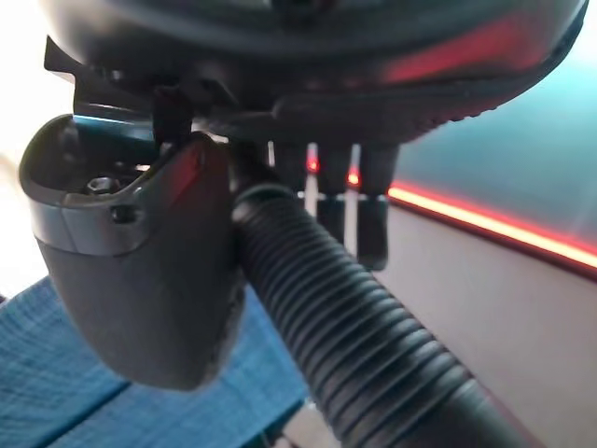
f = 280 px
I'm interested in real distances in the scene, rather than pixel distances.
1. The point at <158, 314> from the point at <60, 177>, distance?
Roughly 37mm
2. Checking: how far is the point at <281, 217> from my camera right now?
Roughly 76mm
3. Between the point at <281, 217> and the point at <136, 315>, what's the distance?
Roughly 42mm
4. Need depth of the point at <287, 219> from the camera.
Roughly 75mm
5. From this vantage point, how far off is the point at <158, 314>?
Roughly 66mm
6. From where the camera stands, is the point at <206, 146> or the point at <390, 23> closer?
The point at <390, 23>
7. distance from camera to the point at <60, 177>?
Roughly 61mm
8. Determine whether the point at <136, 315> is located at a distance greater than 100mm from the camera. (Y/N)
N
